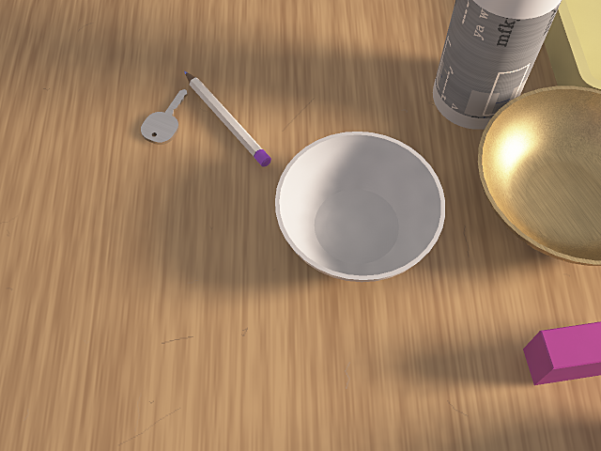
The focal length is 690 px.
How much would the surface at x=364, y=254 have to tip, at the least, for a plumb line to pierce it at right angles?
2°.
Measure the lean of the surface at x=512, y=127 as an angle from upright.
36°.
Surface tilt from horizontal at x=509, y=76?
90°.
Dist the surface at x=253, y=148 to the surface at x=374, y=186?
9.8 centimetres.
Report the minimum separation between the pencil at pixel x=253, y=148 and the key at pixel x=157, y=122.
0.5 centimetres.
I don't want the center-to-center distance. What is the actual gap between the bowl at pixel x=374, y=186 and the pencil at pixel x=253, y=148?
3.7 centimetres.
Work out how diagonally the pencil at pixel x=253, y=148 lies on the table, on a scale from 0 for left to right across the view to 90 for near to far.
52°.
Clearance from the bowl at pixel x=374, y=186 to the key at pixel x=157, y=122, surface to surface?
11.1 centimetres.
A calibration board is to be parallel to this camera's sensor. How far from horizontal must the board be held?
28°.
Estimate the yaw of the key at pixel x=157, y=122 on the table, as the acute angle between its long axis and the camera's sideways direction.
65°.
